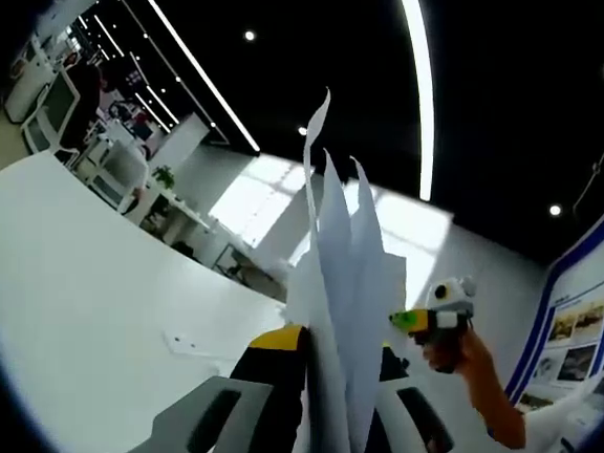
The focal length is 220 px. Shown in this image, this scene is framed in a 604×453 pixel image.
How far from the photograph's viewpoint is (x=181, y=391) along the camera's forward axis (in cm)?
20.4

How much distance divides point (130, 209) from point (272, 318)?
215.8cm

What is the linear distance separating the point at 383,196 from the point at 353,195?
0.447 metres

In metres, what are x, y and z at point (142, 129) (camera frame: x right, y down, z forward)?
(-4.204, -2.475, 4.211)

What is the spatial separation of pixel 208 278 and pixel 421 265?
2384mm

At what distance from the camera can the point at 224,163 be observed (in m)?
5.296

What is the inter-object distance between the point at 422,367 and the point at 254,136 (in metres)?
5.035

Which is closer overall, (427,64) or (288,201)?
(427,64)

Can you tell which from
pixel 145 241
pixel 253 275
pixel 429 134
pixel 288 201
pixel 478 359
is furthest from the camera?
pixel 288 201

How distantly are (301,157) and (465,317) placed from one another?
13.877ft

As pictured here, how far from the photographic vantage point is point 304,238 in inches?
126.37

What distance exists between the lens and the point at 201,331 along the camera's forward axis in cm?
41.6

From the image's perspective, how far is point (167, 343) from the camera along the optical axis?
28.5cm

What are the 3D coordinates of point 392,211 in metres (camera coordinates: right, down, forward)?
(1.257, -0.210, 2.888)

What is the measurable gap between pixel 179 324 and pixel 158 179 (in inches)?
129.98

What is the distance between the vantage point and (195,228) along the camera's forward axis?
307.7cm

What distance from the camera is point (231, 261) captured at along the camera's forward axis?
321.7 centimetres

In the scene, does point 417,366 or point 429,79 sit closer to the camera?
point 429,79

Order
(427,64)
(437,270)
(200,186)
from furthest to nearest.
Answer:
(200,186)
(437,270)
(427,64)

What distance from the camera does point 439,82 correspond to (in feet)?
4.906

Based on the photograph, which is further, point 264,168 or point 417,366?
point 264,168

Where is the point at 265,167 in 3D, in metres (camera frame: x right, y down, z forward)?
(-0.764, -1.236, 4.483)

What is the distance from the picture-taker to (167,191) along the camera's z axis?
2865mm
